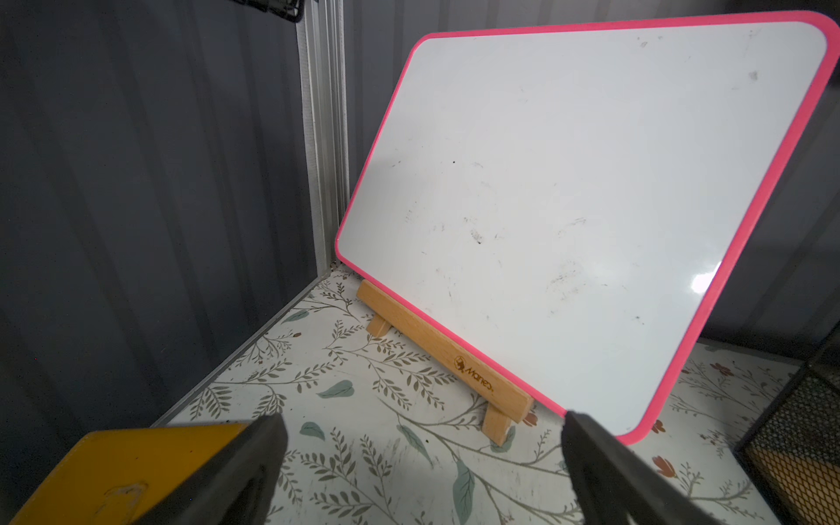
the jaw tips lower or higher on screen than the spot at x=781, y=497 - higher
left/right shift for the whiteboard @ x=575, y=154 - right by 13 cm
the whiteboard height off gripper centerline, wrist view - up by 5 cm
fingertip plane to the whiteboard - 18 cm
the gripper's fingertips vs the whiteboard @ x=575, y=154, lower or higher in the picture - lower
